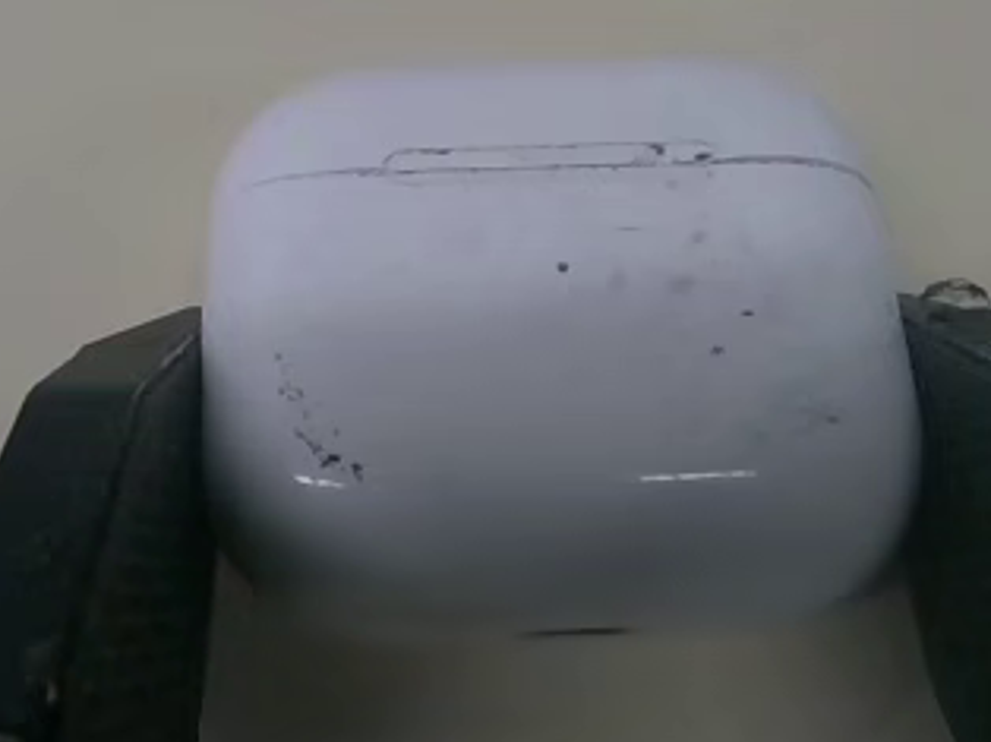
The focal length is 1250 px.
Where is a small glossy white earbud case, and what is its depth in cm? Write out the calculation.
Position in the image: (557, 367)
Edges: (206, 358), (900, 338)
Size in pixels = sqrt((900 - 206)^2 + (358 - 338)^2) = 694 px
Actual size ≈ 4.7 cm
Depth = focal length * actual size / size in pixels = 1250 * 4.7 / 694 = 8.5 cm
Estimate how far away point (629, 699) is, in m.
0.094
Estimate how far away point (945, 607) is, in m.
0.081
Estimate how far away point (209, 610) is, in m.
0.085
